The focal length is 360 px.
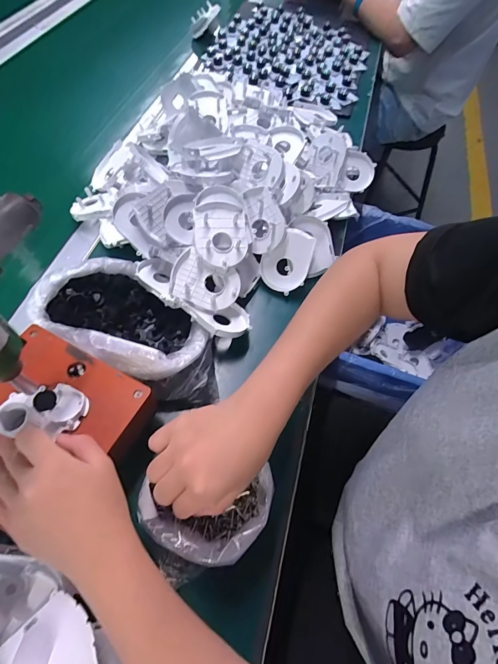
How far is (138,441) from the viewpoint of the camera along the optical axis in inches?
14.52

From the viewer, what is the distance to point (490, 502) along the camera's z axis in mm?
244

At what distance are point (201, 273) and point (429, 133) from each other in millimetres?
1006

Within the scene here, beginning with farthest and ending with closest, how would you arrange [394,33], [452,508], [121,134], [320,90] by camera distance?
[121,134], [394,33], [320,90], [452,508]

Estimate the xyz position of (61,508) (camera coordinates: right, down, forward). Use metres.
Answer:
(-0.135, 0.127, 0.256)

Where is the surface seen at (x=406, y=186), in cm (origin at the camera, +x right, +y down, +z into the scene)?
(61.5, -57.0, 139.4)

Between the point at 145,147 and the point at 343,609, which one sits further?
the point at 145,147

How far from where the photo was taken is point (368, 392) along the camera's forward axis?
2.054 feet

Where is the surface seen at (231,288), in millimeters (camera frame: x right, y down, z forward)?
(-21, -54, 435)

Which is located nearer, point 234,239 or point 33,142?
point 234,239

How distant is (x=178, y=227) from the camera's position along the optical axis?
1.490 feet

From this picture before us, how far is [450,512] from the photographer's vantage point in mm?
263

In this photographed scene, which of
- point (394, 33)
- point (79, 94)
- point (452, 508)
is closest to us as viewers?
point (452, 508)

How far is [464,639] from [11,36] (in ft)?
4.193

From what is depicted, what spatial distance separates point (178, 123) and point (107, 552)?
548mm

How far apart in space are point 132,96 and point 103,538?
1.098m

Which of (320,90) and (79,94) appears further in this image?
(79,94)

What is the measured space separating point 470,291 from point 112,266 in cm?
39.0

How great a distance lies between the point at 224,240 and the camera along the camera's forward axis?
0.439 m

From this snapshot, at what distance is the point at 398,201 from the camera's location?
1446 millimetres

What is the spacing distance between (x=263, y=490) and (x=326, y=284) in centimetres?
21.0

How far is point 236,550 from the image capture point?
28.9 cm

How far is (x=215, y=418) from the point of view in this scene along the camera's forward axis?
0.293 m
